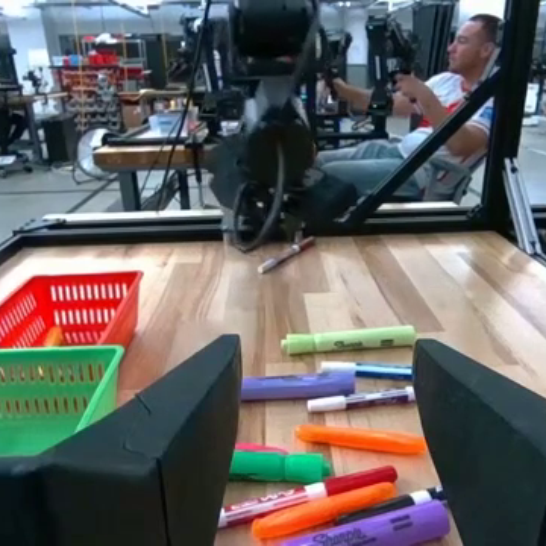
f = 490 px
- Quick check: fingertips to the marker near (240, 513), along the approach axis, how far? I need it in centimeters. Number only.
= 12.1
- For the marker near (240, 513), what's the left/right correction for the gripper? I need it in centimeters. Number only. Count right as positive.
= -4.1
